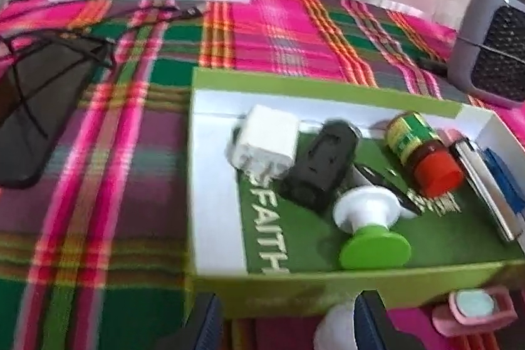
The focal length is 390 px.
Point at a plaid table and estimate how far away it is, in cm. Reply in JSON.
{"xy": [36, 277], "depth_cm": 14.7}
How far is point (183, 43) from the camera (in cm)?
31.2
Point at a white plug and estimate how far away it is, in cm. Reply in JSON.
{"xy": [263, 143], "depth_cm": 20.7}
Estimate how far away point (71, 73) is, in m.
0.239
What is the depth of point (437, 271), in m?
0.153
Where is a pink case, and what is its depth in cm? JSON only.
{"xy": [473, 308], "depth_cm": 16.2}
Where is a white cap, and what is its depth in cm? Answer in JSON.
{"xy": [336, 342], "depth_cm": 14.3}
